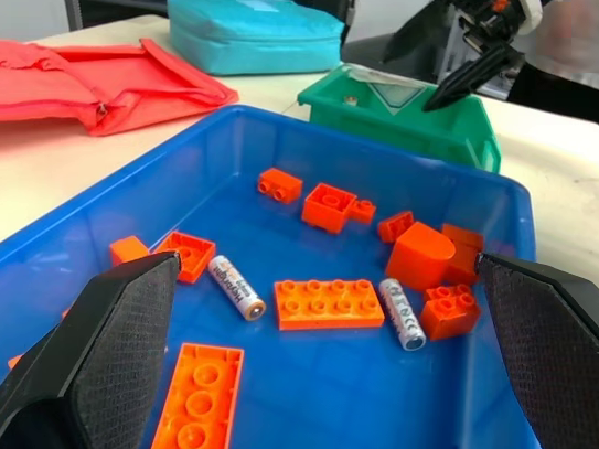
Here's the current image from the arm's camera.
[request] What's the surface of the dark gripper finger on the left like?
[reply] It has a fine grid-like texture on its inner face.
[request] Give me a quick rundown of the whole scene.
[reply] A blue plastic bin on a light table holds a scatter of orange toy bricks and two small batteries. Behind it are a green bin, a red fabric item and a turquoise case. Dark gripper fingers come in from both sides of the view.
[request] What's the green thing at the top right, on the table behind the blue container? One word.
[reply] Bin
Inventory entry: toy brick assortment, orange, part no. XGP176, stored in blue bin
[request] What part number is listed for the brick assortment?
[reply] Part no. XGP176
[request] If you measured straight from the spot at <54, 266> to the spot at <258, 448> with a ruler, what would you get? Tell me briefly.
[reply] Just about 5.0 inches.
